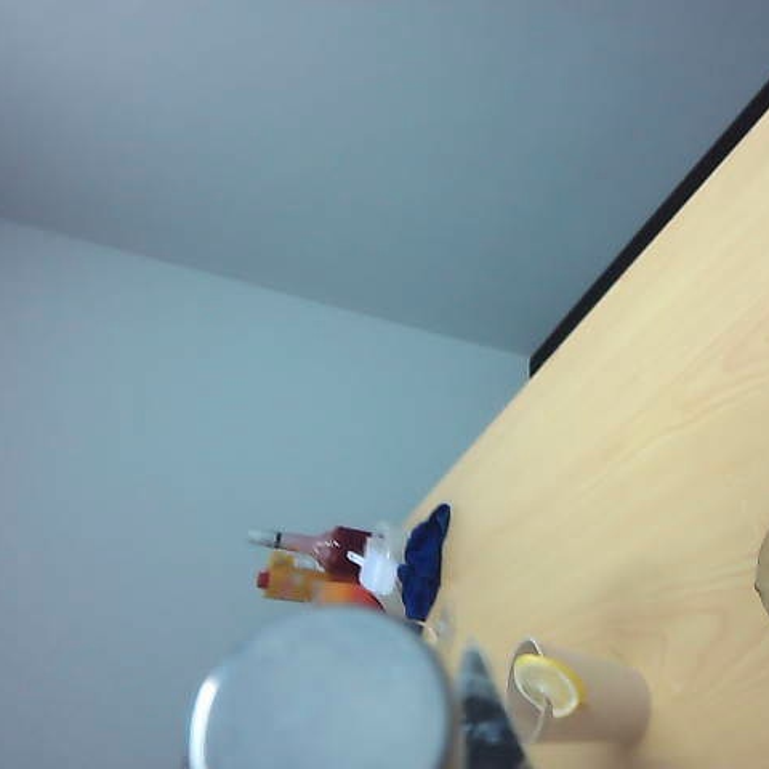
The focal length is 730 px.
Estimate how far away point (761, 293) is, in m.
0.548
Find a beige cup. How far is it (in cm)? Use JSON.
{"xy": [611, 713], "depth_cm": 54.4}
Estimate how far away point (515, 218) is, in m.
2.322
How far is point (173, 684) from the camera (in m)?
2.089
